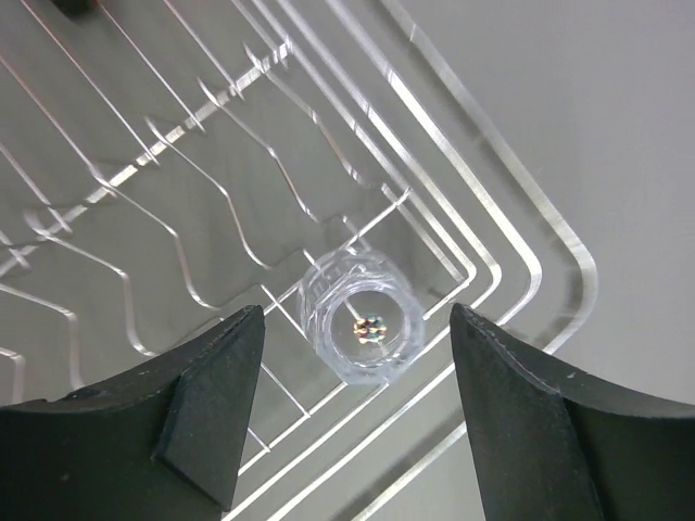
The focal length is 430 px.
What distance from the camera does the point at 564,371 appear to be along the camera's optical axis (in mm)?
87

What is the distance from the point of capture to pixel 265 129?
254 millimetres

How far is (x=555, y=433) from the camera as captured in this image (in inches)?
2.71

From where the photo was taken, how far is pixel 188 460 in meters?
0.086

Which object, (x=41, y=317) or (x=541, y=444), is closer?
(x=541, y=444)

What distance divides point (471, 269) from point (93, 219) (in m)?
0.230

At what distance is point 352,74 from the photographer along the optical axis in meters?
0.266

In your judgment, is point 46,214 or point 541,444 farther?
point 46,214

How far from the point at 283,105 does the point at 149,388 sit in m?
0.213

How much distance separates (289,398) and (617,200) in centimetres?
25.4

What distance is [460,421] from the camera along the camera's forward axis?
276mm

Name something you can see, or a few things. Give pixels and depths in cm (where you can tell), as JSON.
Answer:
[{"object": "rack", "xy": [510, 233], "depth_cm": 27.8}, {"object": "clear tumbler", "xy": [359, 320]}]

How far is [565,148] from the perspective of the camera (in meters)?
0.281

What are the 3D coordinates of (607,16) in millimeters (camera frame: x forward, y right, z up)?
(283, 172, 165)

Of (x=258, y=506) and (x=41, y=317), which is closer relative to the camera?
(x=41, y=317)

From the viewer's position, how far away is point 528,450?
0.081 m

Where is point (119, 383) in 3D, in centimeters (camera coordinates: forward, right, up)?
(8.1, -4.5, -2.4)

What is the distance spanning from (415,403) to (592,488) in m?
0.220
